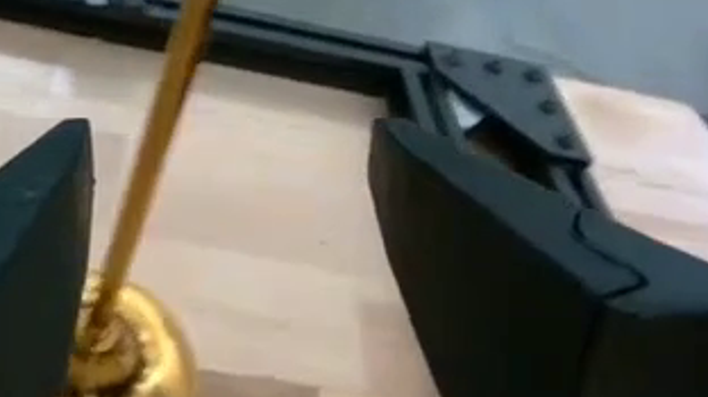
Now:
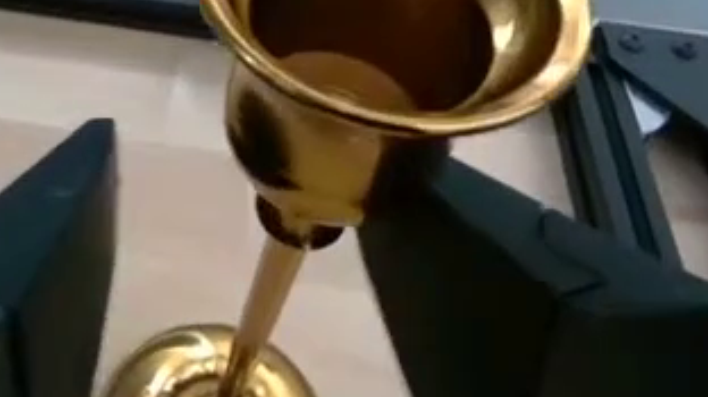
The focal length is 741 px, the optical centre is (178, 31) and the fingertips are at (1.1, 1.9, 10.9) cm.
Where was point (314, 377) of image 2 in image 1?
[184, 323]
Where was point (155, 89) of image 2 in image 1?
[36, 74]
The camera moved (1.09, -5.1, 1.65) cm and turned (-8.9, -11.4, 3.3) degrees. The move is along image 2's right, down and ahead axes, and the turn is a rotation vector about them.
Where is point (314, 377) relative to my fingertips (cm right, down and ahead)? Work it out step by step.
Match in image 1: (184, 323)
Lens distortion: small
Corrected for the turn = (184, 323) rotated by (8.9, 11.4, -3.3) degrees = (343, 197)
Parallax in y = 197 − 377 = -180 px
Pixels from centre = 197 − 31 = 166 px
Depth = (focal length × move down − pixels from centre × move ahead) / parallax = (741 × (-5.1) − 166 × 1.65) / (-180) = (-3779.1 − 273.9) / (-180) = -4053 / (-180) = 22.5 cm
Right of the camera = (x − centre x) × depth / focal length = (314 − 178) × 22.5 / 741 = 4.1 cm
Down from the camera = (y − centre y) × depth / focal length = (377 − 31) × 22.5 / 741 = 10.5 cm
Offset = (right, down, depth) − fingertips = (4.1, 10.5, 22.5) − (1.1, 1.9, 10.9) = (3.0, 8.6, 11.6) cm
Would the fingertips close on that exact spot? no
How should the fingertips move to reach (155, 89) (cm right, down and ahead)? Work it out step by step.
Match in image 1: (36, 74)
Lens distortion: small
Corrected for the turn = (36, 74) rotated by (8.9, 11.4, -3.3) degrees = (185, -38)
Parallax in y = -38 − 89 = -127 px
Pixels from centre = -38 − 31 = -69 px
Depth = (focal length × move down − pixels from centre × move ahead) / parallax = (741 × (-5.1) − (-69) × 1.65) / (-127) = (-3779.1 − (-113.85)) / (-127) = -3665.25 / (-127) = 28.9 cm
Right of the camera = (x − centre x) × depth / focal length = (155 − 178) × 28.9 / 741 = -0.9 cm
Down from the camera = (y − centre y) × depth / focal length = (89 − 31) × 28.9 / 741 = 2.3 cm
Offset = (right, down, depth) − fingertips = (-0.9, 2.3, 28.9) − (1.1, 1.9, 10.9) = (-2.0, 0.4, 18.0) cm
Would the fingertips close on that exact spot? no
